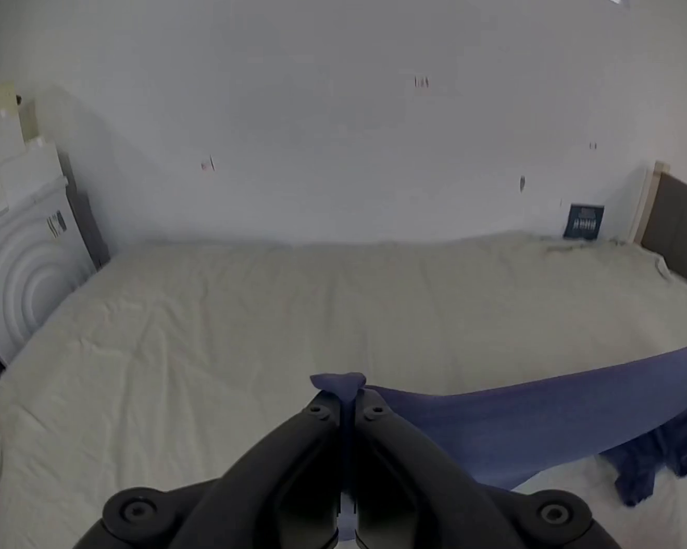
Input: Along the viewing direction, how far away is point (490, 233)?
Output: Around 877 mm.
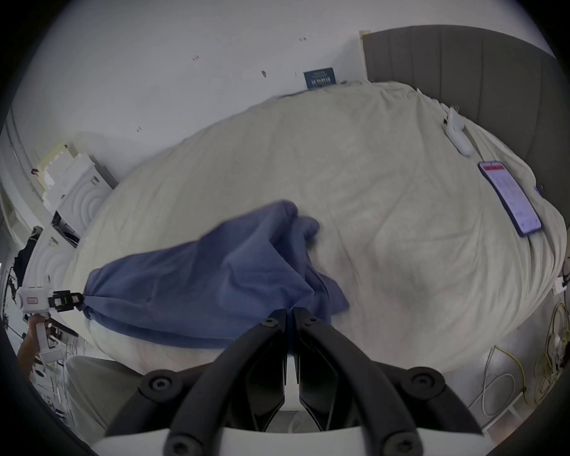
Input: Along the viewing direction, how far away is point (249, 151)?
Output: Around 421 mm.
